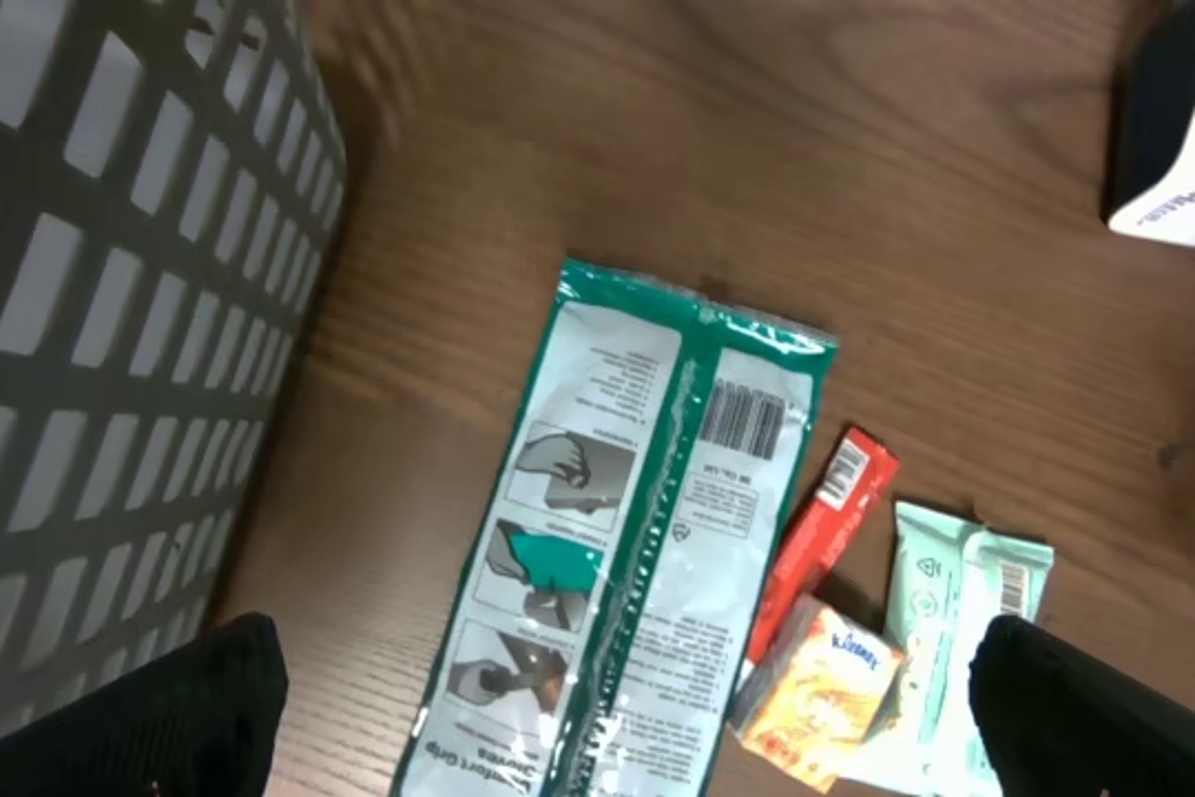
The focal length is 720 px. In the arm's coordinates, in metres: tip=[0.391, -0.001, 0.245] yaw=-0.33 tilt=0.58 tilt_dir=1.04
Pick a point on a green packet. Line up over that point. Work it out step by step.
Green packet: at (620, 552)
Where the gripper would land: (554, 528)
Error right in the image ≈ 0.030 m
Error up in the image ≈ -0.011 m
Image right, in the arm's axes = (cos(yaw), sin(yaw)) = (cos(-0.33), sin(-0.33)) = (0.946, -0.324)
Image up, in the arm's axes = (-sin(yaw), cos(yaw)) = (0.324, 0.946)
Move = error right · image right + error up · image up = 0.030 · (0.946, -0.324) + (-0.011) · (0.324, 0.946) = (0.025, -0.020) m
Goal = tip + move = (0.391, -0.001) + (0.025, -0.020) = (0.416, -0.021) m
Length of the move = √(0.025² + (-0.020)²) = 0.032 m
Lined up to begin with (within 0.02 m)? 0.032 ≥ 0.02, so no
